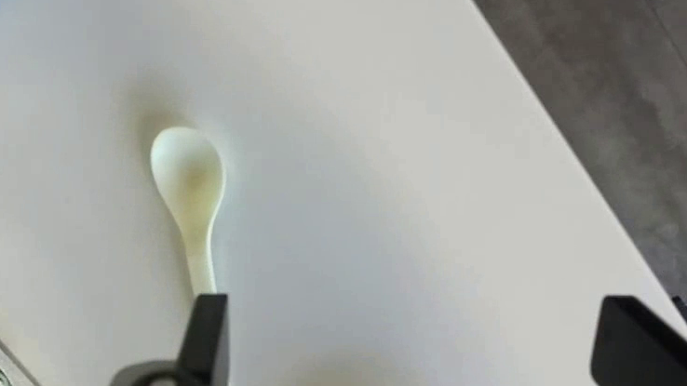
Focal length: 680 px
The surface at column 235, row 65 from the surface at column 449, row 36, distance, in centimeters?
About 9.4 cm, straight-line.
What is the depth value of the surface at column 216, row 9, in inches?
It's 12.0 in away.
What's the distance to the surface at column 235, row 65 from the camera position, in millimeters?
Estimated at 311 mm.
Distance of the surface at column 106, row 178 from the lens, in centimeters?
Its depth is about 33.4 cm.
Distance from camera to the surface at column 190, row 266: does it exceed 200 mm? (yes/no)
yes
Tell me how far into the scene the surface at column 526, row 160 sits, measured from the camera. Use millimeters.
About 310 mm from the camera.
